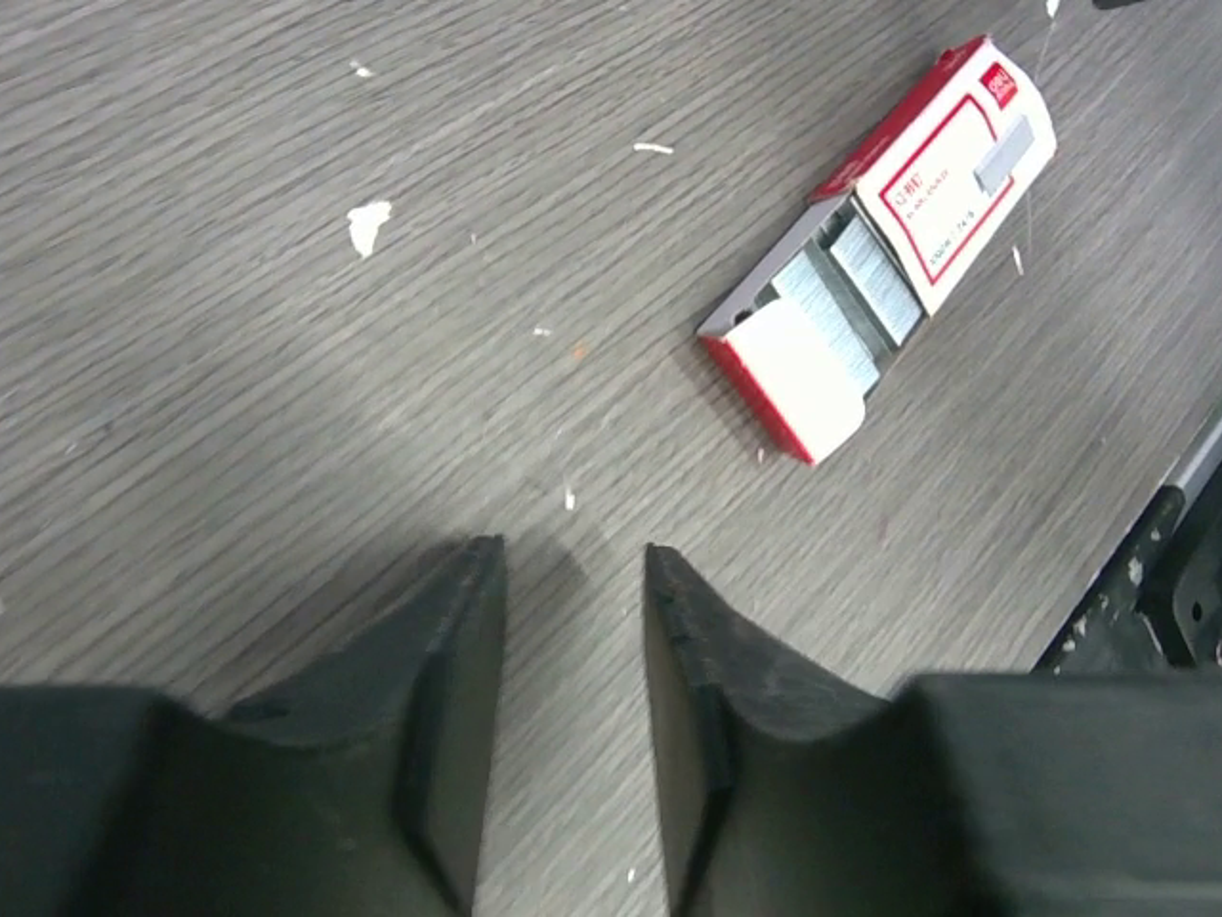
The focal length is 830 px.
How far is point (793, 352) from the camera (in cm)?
17.0
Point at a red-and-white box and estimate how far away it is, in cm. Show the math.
Pixel: (927, 190)
Opposite edges: (820, 187), (948, 295)
Span in pixels = sqrt((948 - 820)**2 + (295 - 187)**2) = 167 px
True span ~ 4.0 cm
Depth = focal length * true span / span in pixels = 830 * 4.0 / 167 = 19.9 cm
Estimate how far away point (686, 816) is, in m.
0.090
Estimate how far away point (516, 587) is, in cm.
15.7
